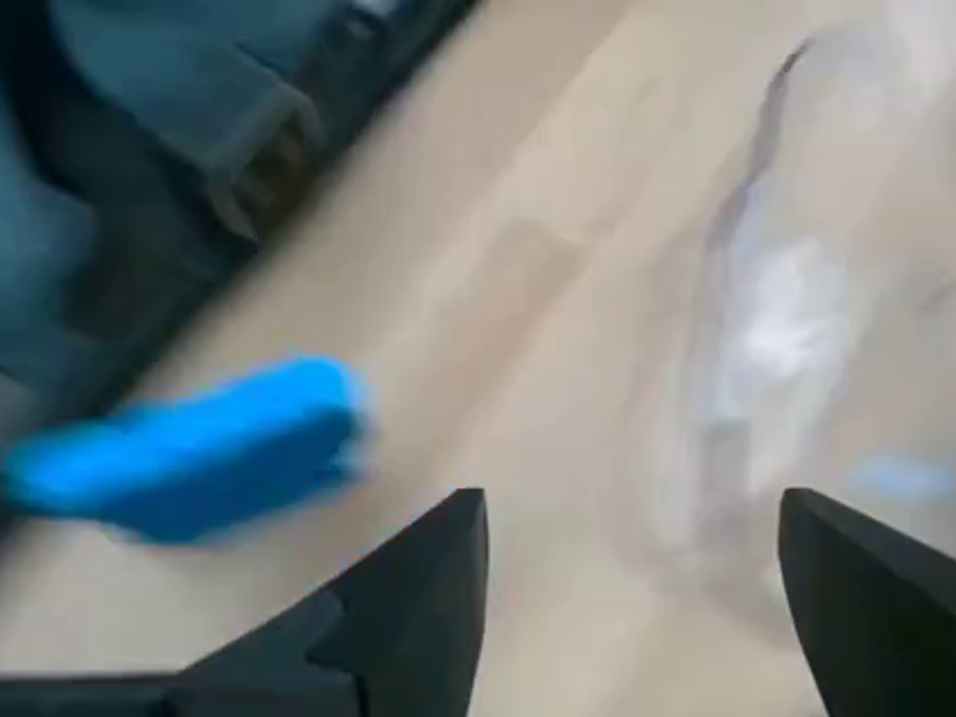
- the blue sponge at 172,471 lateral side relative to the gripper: left
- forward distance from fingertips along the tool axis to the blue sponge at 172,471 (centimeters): 5
